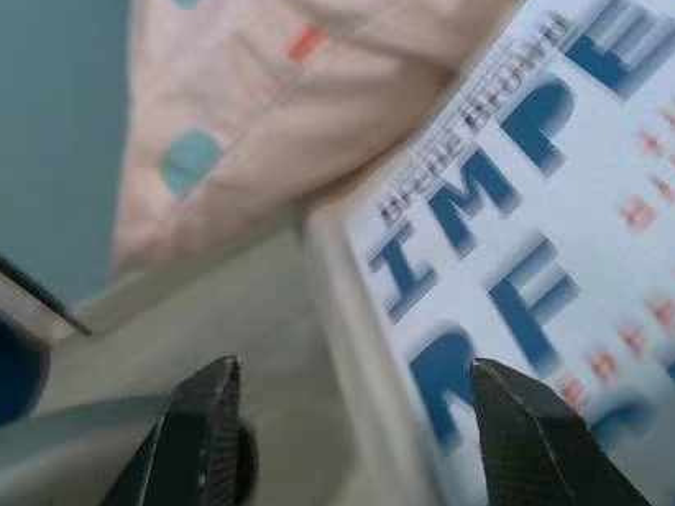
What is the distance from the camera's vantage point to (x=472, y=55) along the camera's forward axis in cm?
30.1

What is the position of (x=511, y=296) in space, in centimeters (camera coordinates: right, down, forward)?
(5.2, 1.3, 20.2)

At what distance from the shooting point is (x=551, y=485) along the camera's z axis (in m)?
0.080

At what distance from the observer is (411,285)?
24.3 centimetres

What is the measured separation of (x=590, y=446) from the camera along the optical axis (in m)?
0.083

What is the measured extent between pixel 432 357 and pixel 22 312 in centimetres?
99.8

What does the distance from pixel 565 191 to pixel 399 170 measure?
0.093 meters

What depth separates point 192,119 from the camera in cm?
29.8

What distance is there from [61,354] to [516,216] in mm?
1004

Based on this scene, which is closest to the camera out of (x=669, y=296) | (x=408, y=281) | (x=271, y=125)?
(x=669, y=296)

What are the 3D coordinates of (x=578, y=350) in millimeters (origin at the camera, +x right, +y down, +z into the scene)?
(62, 25, 174)

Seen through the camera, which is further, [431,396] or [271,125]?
[271,125]

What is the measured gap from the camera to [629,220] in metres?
0.182

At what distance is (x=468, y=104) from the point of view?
0.877ft

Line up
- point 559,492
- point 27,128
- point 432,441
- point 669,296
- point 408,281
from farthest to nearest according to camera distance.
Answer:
1. point 27,128
2. point 408,281
3. point 432,441
4. point 669,296
5. point 559,492

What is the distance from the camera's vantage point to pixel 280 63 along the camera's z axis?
289 mm

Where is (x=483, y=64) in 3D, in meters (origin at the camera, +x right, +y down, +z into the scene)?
(0.057, -0.073, 0.270)

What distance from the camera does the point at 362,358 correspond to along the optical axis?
250mm

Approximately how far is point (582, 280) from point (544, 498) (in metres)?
0.113

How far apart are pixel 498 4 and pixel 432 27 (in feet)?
0.102

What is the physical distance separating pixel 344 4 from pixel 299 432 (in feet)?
2.037

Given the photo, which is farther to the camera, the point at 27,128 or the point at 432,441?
the point at 27,128

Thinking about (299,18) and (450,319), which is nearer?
(450,319)
